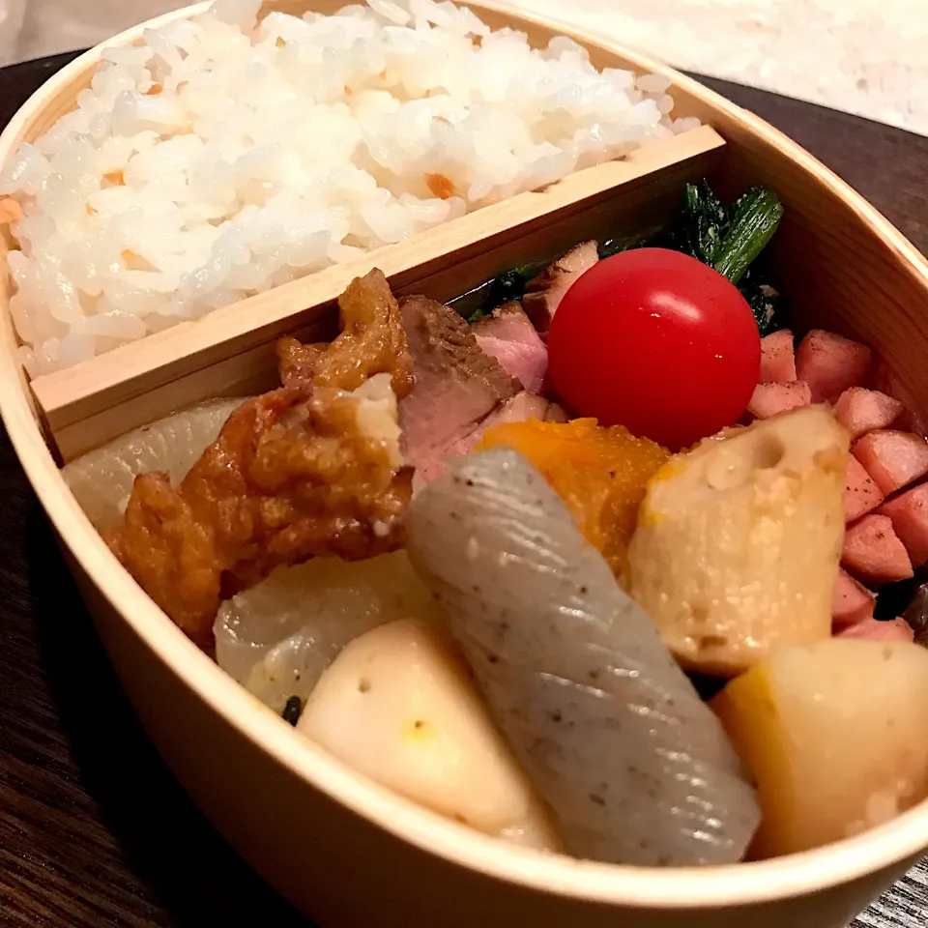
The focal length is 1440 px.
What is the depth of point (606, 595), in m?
0.17
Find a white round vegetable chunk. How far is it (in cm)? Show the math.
Location: (422, 732)
Edge pixels: (339, 656), (556, 846)
Size in the image = √((556 - 339)² + (846 - 656)²) = 288 px
True size ≈ 3.3 cm
Depth = focal length × true size / size in the image = 1440 × 3.3 / 288 = 16.5 cm
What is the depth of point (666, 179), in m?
0.24
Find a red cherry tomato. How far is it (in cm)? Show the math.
Location: (654, 347)
Edge pixels: (554, 318), (757, 376)
Size in the image = √((757 - 554)² + (376 - 318)²) = 211 px
True size ≈ 3.0 cm
Depth = focal length × true size / size in the image = 1440 × 3.0 / 211 = 20.5 cm
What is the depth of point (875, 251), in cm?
22.4
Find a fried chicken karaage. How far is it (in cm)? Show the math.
Location: (284, 475)
Edge pixels: (157, 602), (406, 347)
Size in the image = √((406 - 157)² + (602 - 347)²) = 356 px
True size ≈ 4.5 cm
Depth = focal length × true size / size in the image = 1440 × 4.5 / 356 = 18.2 cm
